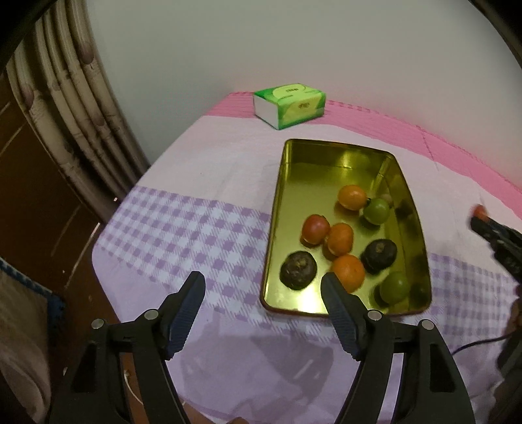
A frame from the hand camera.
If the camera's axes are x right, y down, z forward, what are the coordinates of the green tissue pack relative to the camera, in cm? 5.4, -22.0, 34.0
